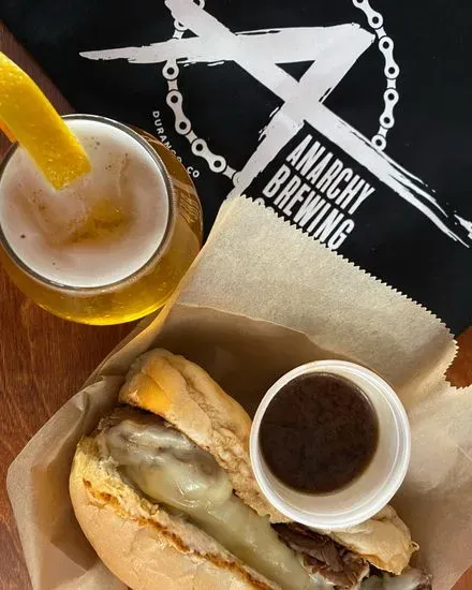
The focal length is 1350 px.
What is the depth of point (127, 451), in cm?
59.9
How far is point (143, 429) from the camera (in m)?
0.597
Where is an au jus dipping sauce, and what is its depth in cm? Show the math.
Position in the image: (319, 433)
Opposite edges: (286, 485), (351, 382)
Apparent size = sqrt((351 - 286)**2 + (485 - 382)**2) = 122 px
True size ~ 5.6 cm
Distance = focal length * true size / apparent size = 1350 * 5.6 / 122 = 62.0 cm
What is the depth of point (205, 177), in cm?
67.8
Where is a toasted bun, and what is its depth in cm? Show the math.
Position in the image: (232, 447)
Opposite edges: (133, 366), (406, 565)
Apparent size = sqrt((406 - 133)**2 + (565 - 366)**2) = 338 px
True size ~ 15.2 cm
Distance = focal length * true size / apparent size = 1350 * 15.2 / 338 = 60.7 cm
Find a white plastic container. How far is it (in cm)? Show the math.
Position in the image: (368, 481)
Opposite edges: (306, 524), (383, 380)
Apparent size = sqrt((383 - 306)**2 + (524 - 380)**2) = 163 px
True size ~ 7.4 cm
Distance = focal length * true size / apparent size = 1350 * 7.4 / 163 = 61.3 cm
